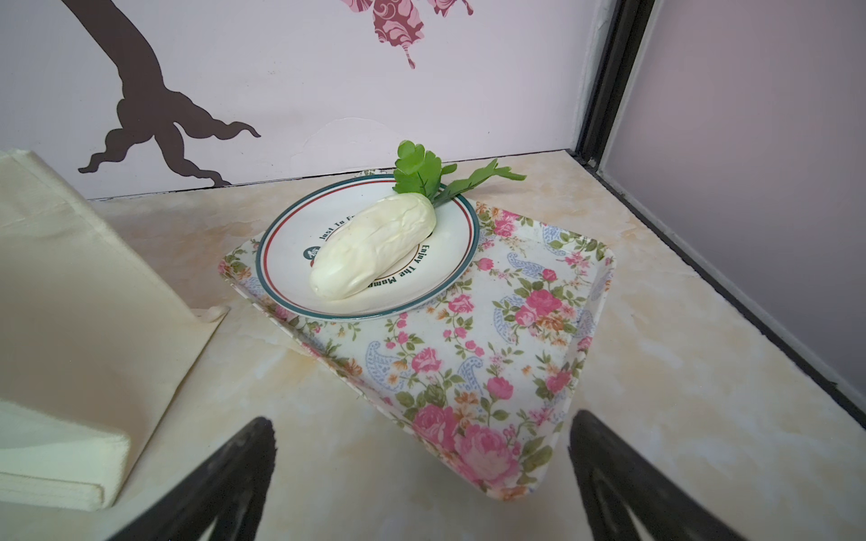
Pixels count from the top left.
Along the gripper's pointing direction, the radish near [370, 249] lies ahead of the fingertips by 15 centimetres.
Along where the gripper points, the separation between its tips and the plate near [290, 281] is 16 centimetres.
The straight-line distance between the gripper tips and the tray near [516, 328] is 15 centimetres.
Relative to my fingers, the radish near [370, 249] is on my left.
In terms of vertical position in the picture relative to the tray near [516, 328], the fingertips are further down.
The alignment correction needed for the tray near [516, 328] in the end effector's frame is 7 centimetres right and 6 centimetres down.
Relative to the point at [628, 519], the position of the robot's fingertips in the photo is higher.
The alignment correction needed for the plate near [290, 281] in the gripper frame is 12 centimetres left and 4 centimetres down.
